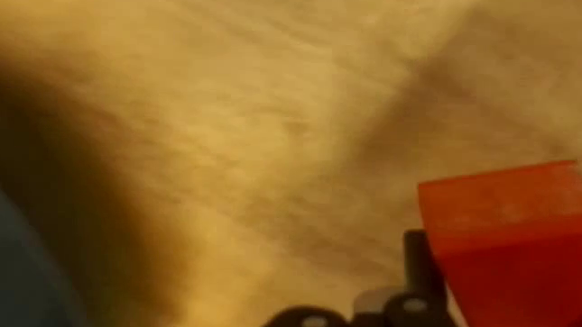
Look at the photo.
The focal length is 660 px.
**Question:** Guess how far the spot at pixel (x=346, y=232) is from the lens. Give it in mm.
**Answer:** Maybe 208 mm.

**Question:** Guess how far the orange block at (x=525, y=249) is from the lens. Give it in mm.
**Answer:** Maybe 129 mm.

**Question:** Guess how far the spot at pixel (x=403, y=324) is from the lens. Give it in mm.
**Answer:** Maybe 115 mm.

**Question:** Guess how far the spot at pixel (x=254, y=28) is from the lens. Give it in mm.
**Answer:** Maybe 190 mm.

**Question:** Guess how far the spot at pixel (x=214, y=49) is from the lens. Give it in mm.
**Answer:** Maybe 195 mm.

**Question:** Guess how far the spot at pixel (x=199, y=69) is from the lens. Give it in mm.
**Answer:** Maybe 197 mm.

